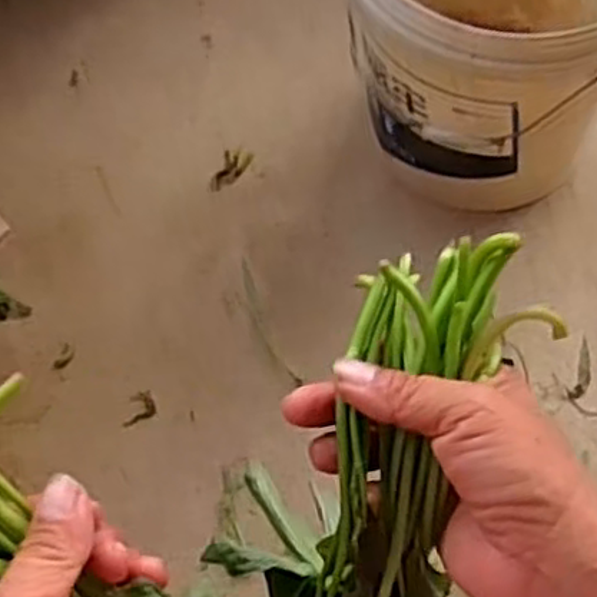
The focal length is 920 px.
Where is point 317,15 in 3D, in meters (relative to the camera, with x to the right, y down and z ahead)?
(0.022, -0.305, 0.998)

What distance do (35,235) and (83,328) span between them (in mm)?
112

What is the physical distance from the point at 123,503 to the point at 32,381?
5.40 inches

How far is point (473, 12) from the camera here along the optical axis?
3.043 ft

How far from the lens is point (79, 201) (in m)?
0.918

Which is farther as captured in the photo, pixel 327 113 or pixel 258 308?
pixel 327 113

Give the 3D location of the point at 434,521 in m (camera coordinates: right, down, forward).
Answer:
(0.053, 0.086, 0.351)

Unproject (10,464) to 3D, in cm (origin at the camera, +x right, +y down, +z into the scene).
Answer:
(-23.5, 13.8, 79.8)

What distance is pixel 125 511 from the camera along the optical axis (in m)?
0.778

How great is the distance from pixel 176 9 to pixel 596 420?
1.979 feet

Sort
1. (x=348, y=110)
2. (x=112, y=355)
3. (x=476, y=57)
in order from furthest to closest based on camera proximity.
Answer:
(x=348, y=110)
(x=112, y=355)
(x=476, y=57)

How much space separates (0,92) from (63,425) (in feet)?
1.169

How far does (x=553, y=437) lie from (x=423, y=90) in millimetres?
484

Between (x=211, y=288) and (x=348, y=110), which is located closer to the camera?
(x=211, y=288)

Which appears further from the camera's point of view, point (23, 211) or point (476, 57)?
point (23, 211)

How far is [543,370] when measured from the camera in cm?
80.6

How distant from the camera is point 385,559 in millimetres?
347

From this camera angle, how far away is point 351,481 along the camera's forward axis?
337 mm

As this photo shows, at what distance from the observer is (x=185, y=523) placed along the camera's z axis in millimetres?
773

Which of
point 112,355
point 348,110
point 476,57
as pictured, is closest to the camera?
point 476,57

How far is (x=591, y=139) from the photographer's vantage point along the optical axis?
89.9 cm

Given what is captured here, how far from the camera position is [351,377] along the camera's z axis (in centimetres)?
33.0
